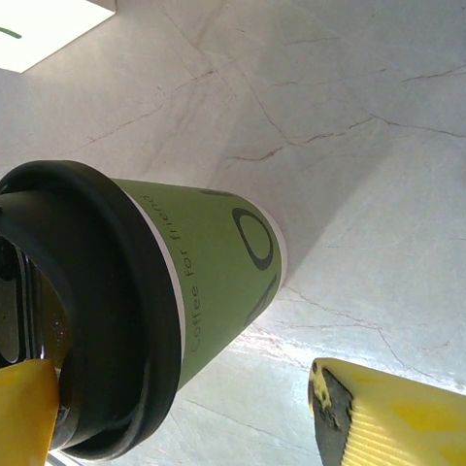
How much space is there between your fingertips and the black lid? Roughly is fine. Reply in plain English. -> The Euclidean distance from the gripper fingertips to the black lid is 4 centimeters.
